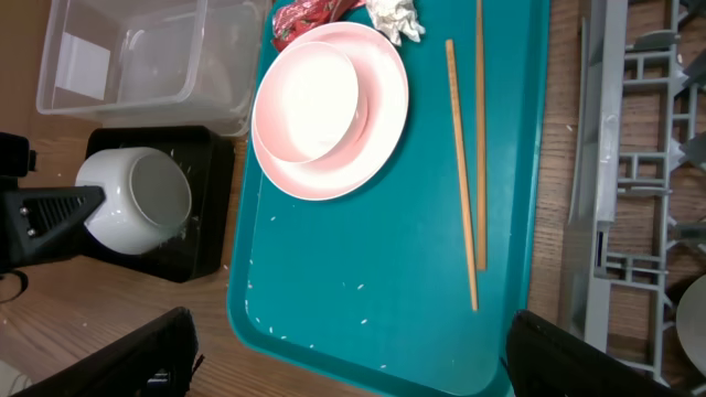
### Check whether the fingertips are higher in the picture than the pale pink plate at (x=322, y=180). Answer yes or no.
No.

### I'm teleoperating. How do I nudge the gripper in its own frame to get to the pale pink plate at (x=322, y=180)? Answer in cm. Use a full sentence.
In the end effector's own frame, reaching the pale pink plate at (x=322, y=180) takes a move of 3.0 cm to the left, 6.6 cm down and 27.0 cm forward.

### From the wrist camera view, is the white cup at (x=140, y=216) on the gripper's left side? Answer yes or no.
Yes

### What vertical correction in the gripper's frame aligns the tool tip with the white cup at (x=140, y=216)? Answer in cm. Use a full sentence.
For the arm to point straight at the white cup at (x=140, y=216), its up/down shift in the gripper frame is 8.8 cm down.

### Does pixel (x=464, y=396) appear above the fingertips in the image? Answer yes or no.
No.

